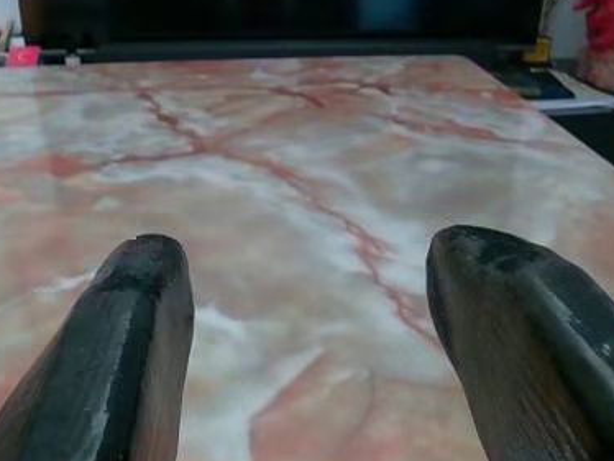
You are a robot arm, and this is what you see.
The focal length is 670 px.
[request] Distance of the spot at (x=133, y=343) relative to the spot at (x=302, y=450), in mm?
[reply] 192 millimeters
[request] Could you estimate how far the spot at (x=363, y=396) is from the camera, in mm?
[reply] 274 millimeters
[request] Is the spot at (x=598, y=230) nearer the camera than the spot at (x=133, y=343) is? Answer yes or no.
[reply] no
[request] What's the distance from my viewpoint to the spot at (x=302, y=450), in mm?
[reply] 246 millimeters
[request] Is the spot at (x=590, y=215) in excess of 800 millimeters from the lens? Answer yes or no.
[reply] no
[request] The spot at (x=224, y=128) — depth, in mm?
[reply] 588 millimeters
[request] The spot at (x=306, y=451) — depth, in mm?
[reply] 245 millimeters
